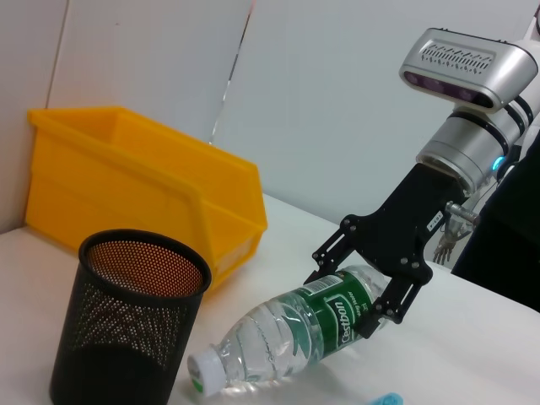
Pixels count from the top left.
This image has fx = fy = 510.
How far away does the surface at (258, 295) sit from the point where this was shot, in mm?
544 mm.
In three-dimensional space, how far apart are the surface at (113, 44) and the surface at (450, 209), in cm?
37.5 cm.
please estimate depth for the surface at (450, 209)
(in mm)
404 mm.
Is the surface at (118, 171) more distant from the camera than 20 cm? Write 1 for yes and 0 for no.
1
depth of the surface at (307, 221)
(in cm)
81.0 cm.
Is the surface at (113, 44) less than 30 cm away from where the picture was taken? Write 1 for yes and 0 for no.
0
